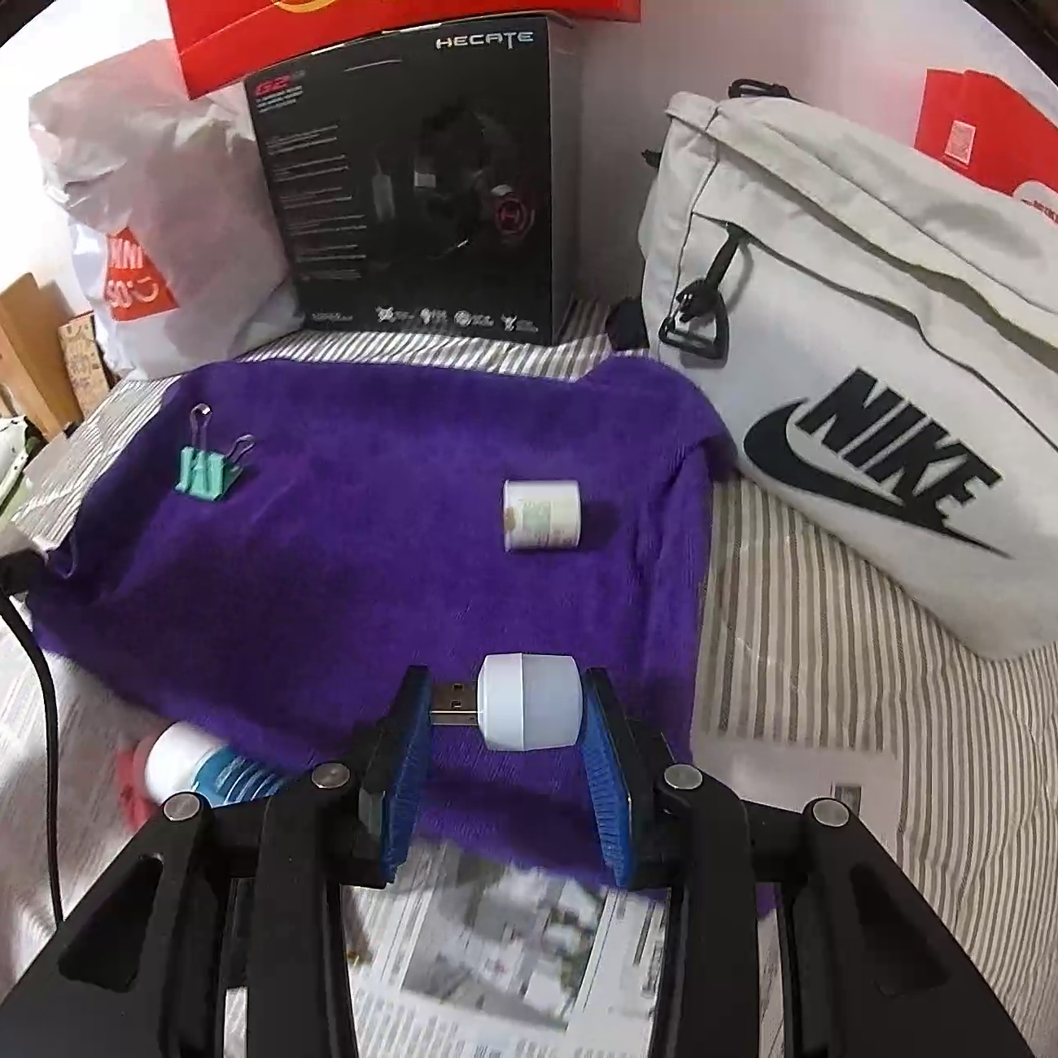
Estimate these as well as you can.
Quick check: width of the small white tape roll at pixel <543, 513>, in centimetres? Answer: Approximately 3.3 centimetres.
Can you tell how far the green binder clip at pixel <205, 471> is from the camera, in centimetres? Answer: Approximately 25.3 centimetres.
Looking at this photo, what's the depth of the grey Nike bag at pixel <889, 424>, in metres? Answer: Approximately 0.160 metres.
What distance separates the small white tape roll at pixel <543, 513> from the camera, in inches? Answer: Approximately 8.1 inches.
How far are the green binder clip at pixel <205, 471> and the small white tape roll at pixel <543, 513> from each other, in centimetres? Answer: Approximately 20.1 centimetres.
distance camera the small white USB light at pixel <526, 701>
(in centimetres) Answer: Approximately 10.6 centimetres.
